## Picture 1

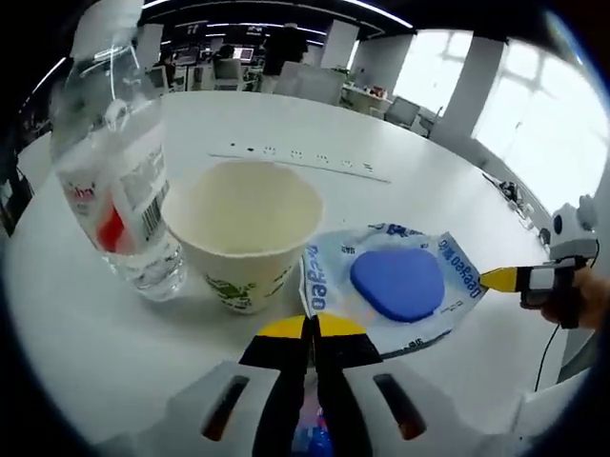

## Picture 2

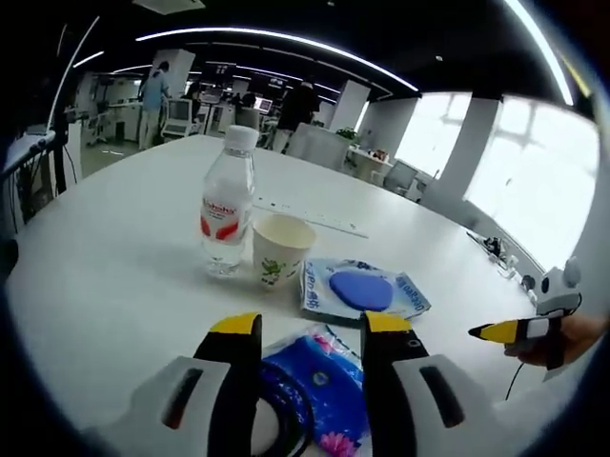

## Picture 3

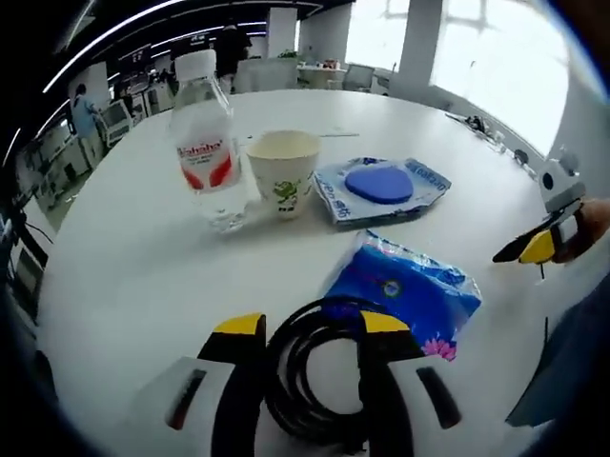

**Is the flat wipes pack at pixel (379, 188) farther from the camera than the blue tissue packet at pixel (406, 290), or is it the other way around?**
The flat wipes pack.

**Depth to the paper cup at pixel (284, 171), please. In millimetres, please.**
Depth: 167 mm.

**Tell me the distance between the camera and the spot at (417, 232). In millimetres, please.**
About 223 mm from the camera.

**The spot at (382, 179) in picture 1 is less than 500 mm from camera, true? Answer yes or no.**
yes

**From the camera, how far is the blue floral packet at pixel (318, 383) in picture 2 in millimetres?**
About 138 mm.

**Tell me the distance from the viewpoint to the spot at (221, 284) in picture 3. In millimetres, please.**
The spot at (221, 284) in picture 3 sits about 165 mm away.

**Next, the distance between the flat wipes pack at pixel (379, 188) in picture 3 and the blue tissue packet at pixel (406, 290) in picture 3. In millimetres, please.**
Close to 146 mm.

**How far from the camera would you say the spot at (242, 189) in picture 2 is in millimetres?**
The camera is 177 mm from the spot at (242, 189) in picture 2.

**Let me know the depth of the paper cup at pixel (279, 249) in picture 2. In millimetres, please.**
About 201 mm.

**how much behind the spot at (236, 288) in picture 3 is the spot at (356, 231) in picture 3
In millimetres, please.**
About 53 mm.

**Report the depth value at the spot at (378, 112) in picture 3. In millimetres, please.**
It's 583 mm away.

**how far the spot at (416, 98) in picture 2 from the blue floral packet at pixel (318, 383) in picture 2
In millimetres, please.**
I'd say 5128 mm.

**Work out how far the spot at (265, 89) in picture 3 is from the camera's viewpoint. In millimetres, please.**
Approximately 1194 mm.

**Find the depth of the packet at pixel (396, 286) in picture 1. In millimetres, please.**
154 mm, roughly.

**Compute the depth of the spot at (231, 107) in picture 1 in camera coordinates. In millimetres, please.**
The spot at (231, 107) in picture 1 sits about 447 mm away.

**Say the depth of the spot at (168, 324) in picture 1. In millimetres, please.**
The camera is 100 mm from the spot at (168, 324) in picture 1.

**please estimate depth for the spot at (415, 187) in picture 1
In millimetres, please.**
That's 337 mm.

